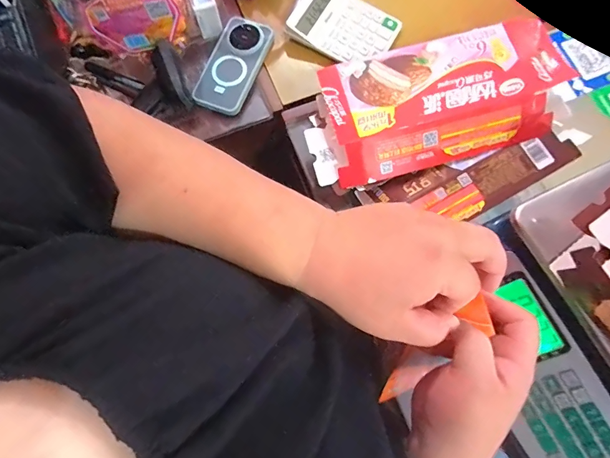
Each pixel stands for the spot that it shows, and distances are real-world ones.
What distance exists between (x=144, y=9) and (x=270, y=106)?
0.693ft

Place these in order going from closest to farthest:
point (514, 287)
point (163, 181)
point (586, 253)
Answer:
point (163, 181)
point (586, 253)
point (514, 287)

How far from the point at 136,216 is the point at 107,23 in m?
0.418

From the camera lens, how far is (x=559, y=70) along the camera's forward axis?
1.650 feet

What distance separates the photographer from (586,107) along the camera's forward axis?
599mm

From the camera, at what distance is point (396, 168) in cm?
51.3

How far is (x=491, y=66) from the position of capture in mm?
503

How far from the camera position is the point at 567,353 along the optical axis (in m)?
0.426

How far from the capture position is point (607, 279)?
1.141 ft

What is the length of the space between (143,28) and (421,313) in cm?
54.3

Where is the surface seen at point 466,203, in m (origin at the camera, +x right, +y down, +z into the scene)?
(0.218, -0.035, 0.507)

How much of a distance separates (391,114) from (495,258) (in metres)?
0.285

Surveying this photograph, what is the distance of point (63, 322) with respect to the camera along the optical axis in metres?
0.238

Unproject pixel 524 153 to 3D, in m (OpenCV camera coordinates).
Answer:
(0.306, -0.105, 0.521)

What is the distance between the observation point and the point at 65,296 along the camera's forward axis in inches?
9.55

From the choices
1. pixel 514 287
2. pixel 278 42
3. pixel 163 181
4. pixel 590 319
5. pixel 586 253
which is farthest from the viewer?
pixel 278 42

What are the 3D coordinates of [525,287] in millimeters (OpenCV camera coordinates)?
(262, 70, 446)

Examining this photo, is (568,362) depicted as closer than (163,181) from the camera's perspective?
No

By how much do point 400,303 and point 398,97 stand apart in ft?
1.146

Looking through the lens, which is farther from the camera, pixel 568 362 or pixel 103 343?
pixel 568 362

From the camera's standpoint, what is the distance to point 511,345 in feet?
0.908

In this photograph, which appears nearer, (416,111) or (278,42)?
(416,111)

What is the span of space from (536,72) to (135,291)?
1.806 feet
